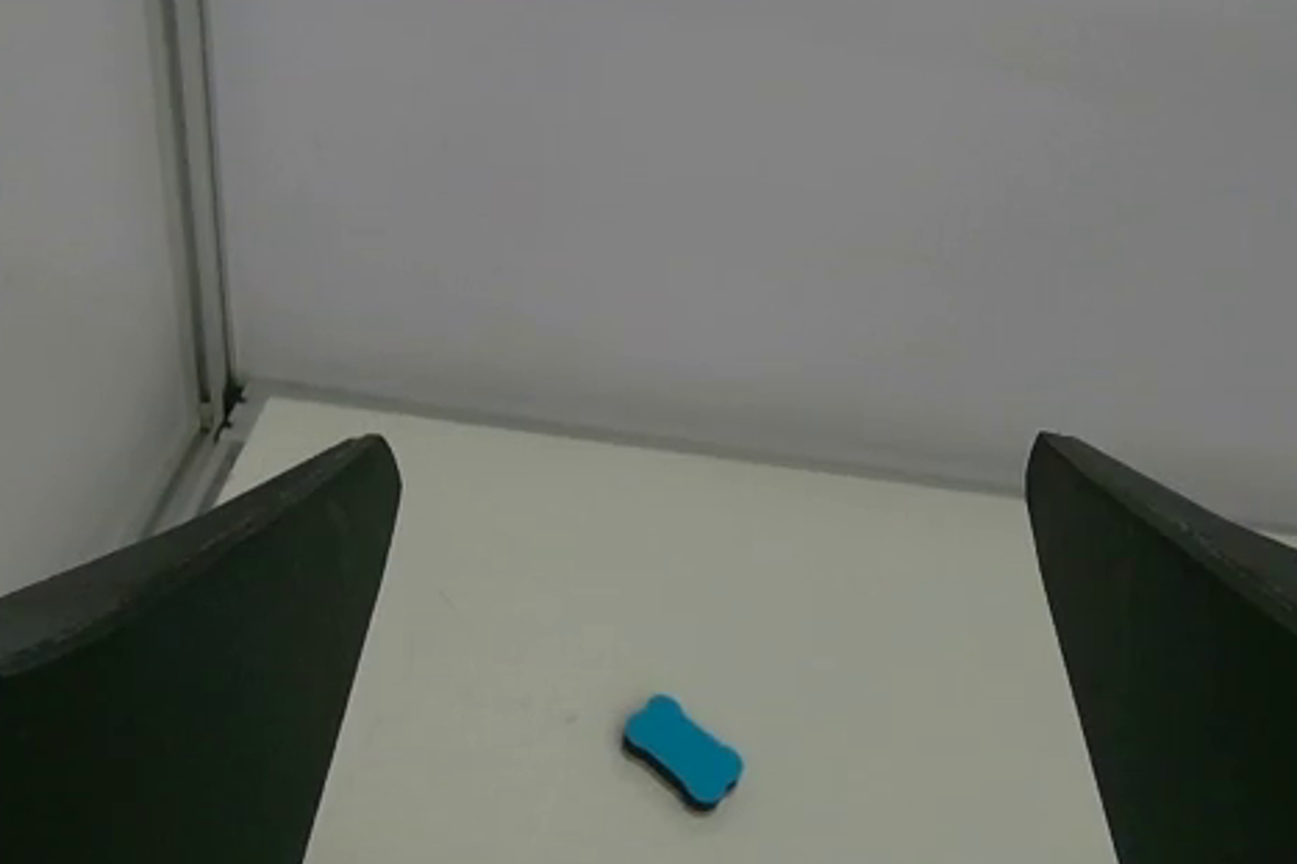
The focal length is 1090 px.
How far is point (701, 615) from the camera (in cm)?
74.9
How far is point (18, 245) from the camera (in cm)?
56.4
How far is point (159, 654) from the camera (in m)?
0.089
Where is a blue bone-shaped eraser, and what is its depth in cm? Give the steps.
Location: (662, 737)
Edges: (636, 713), (729, 793)
Size in the image = √((729 − 636)² + (793 − 713)²) = 123 px
Actual size ≈ 7.2 cm
Depth = focal length × actual size ÷ size in the image = 1090 × 7.2 ÷ 123 = 63.8 cm
